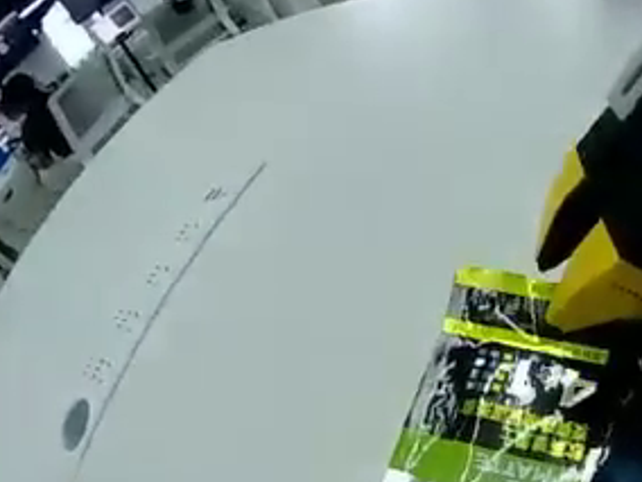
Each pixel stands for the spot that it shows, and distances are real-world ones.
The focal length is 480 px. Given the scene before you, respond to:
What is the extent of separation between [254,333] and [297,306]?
0.096ft

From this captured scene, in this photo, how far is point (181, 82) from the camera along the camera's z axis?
86.0 cm

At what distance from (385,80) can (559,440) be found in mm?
355

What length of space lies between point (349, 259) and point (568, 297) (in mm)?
147

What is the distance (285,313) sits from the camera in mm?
264

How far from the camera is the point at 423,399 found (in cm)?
18.5

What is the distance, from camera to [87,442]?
0.298 meters

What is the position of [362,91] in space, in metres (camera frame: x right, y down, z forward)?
(0.028, -0.137, 0.422)

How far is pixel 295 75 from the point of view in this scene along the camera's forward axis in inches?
21.39

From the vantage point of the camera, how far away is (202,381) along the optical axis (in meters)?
0.265

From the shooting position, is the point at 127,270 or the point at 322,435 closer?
the point at 322,435

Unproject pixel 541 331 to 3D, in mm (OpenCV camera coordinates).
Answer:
(90, 35, 178)

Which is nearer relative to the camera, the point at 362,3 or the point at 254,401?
the point at 254,401

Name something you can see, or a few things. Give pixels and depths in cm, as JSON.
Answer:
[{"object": "round white table", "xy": [297, 243], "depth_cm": 30.3}]

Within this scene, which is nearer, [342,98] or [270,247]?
[270,247]

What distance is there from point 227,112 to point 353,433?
46.5cm

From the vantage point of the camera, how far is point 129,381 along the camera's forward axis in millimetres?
309

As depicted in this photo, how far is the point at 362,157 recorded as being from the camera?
338 millimetres
